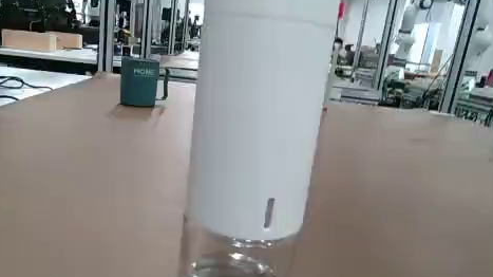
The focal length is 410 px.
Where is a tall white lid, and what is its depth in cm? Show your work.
Position in the image: (261, 102)
Edges: (197, 99), (320, 114)
Size in pixels = √((320 − 197)² + (114 − 99)²) = 124 px
Physical size ≈ 5.7 cm
Depth = focal length × physical size ÷ size in pixels = 410 × 5.7 ÷ 124 = 18.8 cm
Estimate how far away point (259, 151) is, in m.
0.179
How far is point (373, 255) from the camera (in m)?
0.337
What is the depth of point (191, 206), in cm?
20.4
